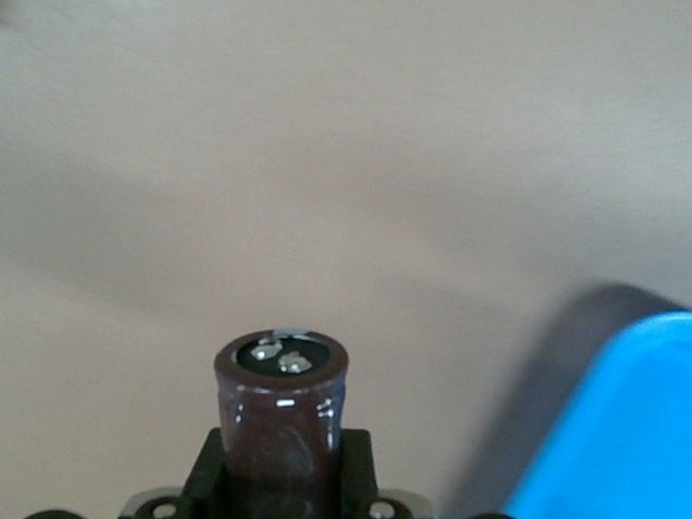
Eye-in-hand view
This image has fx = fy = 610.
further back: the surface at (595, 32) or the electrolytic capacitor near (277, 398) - the surface at (595, 32)
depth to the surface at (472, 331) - 305 millimetres
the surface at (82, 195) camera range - 277 millimetres
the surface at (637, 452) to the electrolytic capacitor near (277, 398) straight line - 273 millimetres
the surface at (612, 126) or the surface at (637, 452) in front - the surface at (612, 126)
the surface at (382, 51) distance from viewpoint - 266 millimetres
